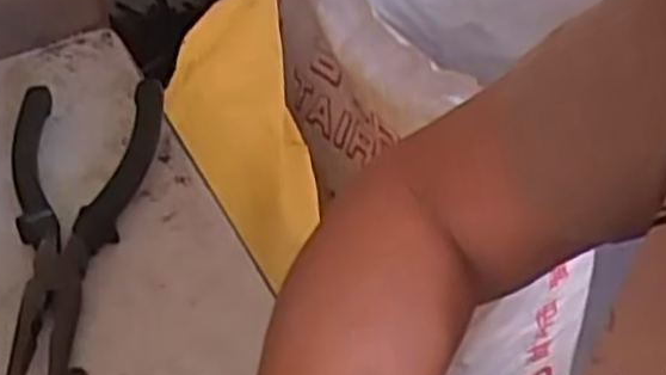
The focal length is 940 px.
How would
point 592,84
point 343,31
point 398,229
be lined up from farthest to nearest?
point 343,31
point 398,229
point 592,84

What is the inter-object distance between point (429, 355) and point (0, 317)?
200mm

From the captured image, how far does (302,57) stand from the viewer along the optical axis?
2.961 feet

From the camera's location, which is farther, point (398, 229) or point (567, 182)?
point (398, 229)

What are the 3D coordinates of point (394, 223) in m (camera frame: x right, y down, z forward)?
(0.022, 0.013, 0.341)

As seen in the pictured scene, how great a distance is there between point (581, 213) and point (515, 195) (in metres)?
0.023

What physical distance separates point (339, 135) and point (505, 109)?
1.854 feet

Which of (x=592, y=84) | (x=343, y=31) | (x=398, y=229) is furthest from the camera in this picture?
(x=343, y=31)

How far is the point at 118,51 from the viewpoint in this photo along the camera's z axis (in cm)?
54.2

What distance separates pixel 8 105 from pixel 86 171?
0.071m

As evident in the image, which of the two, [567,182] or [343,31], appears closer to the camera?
[567,182]

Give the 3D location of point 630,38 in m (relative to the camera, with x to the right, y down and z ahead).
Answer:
(0.089, -0.045, 0.288)

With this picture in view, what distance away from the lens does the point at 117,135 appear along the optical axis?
486 millimetres

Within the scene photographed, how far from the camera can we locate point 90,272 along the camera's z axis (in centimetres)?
42.1

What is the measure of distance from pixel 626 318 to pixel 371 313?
8.0 centimetres

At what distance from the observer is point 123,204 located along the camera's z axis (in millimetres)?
447

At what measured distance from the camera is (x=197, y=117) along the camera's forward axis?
2.106 ft

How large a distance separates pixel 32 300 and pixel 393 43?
0.455m

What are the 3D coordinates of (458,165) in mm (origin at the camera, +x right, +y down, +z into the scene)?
(44, -8, 333)

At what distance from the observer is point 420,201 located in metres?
0.343

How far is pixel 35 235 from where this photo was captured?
42.4 centimetres

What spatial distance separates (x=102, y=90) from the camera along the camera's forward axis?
52.1cm
